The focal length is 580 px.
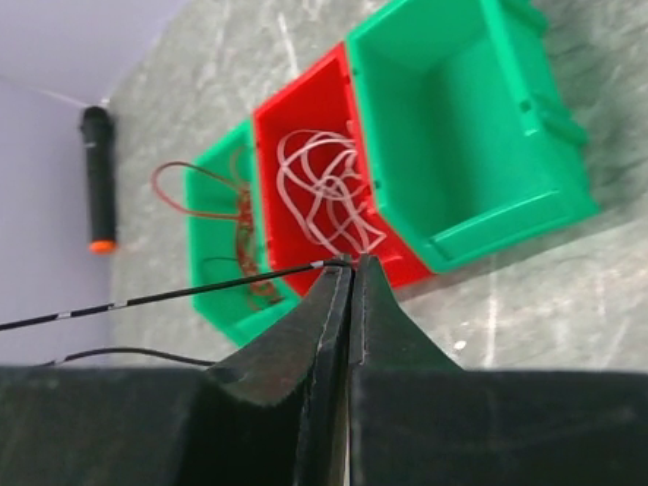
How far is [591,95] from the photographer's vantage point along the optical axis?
349mm

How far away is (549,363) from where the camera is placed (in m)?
0.36

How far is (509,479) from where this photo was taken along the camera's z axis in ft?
0.10

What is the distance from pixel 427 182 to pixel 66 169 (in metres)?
0.74

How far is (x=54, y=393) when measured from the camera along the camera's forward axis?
0.118ft

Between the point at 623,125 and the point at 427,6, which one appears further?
the point at 427,6

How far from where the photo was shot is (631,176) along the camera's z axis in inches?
12.87

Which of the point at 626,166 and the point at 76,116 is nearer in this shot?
the point at 626,166

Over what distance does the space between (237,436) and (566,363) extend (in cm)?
34.8

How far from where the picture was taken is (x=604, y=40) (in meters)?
0.34

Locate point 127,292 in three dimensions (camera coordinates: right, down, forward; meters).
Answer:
(-0.273, 0.067, 0.843)

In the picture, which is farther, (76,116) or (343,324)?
(76,116)

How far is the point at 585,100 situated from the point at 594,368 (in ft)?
0.55

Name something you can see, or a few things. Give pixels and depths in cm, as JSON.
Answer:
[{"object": "empty green plastic bin", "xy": [477, 129], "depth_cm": 41.0}]

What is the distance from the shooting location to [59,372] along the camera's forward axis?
0.121 ft

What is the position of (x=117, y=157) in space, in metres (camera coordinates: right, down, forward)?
(-0.323, -0.136, 0.930)

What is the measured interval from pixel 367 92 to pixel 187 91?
44.7cm

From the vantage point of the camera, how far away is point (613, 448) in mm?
31
